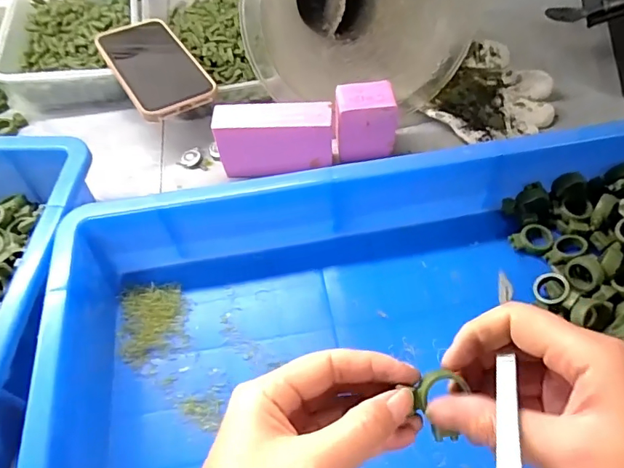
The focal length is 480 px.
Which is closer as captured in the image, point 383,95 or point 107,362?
point 107,362

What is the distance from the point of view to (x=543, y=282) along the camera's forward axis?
0.376 metres

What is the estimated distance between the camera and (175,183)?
0.481 meters

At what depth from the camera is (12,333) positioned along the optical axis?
31.4 cm

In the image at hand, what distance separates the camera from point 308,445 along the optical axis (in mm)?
207

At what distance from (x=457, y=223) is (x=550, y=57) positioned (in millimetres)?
292

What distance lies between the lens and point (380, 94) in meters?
0.442

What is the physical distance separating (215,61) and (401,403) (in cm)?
45.1

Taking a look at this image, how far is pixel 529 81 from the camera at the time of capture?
1.707 feet

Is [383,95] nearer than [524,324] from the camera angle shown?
No

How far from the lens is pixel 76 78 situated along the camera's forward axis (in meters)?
0.522

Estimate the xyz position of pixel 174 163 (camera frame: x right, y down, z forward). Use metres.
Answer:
(-0.144, -0.073, 0.498)

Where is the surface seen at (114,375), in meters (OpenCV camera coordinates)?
(-0.151, 0.108, 0.364)

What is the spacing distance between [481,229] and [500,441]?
24.5cm

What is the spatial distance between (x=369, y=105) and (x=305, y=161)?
0.081 metres

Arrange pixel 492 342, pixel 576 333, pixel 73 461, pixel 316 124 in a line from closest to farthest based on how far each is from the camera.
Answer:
pixel 576 333 < pixel 492 342 < pixel 73 461 < pixel 316 124

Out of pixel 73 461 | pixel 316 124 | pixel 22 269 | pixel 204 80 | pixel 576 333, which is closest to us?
pixel 576 333

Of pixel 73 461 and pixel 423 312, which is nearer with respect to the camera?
pixel 73 461

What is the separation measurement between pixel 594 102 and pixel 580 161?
17.7 centimetres

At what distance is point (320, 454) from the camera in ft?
0.670

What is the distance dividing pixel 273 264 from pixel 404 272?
0.378 ft

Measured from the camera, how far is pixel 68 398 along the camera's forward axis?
0.304 metres

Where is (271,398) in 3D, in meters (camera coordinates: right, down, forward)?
(-0.019, 0.079, 0.230)
